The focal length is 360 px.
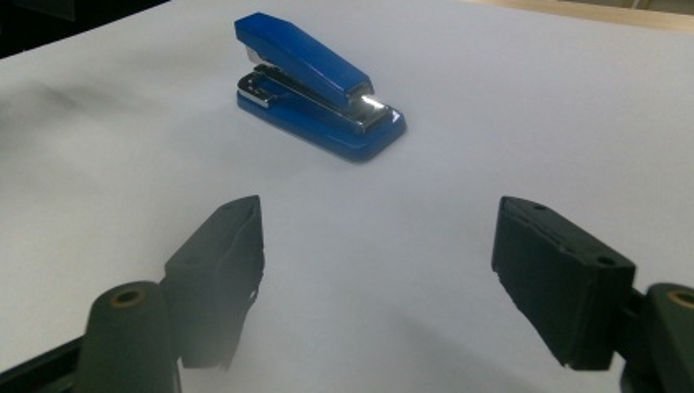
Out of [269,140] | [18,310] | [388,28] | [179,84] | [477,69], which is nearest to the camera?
[18,310]

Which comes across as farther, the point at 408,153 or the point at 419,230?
the point at 408,153

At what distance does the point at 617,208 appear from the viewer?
170 millimetres

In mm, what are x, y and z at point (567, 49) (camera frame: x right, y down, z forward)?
(176, -117, 282)

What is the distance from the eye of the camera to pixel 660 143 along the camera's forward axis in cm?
19.7

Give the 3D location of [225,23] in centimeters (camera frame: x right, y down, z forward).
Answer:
(-14.3, -20.4, 41.8)

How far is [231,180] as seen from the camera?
217 mm

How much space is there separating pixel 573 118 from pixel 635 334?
0.645 ft

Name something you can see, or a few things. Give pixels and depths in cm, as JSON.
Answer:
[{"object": "stapler", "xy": [315, 82], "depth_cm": 21.8}]

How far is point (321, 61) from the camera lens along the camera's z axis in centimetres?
21.8

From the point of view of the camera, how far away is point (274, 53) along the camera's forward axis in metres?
0.232

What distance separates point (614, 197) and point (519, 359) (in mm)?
102

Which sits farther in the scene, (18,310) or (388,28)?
(388,28)

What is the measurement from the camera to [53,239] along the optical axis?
19.9cm

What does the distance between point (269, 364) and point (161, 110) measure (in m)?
0.235

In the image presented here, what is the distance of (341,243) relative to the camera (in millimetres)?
175

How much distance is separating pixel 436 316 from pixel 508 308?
0.029m

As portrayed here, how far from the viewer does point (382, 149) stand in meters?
0.220
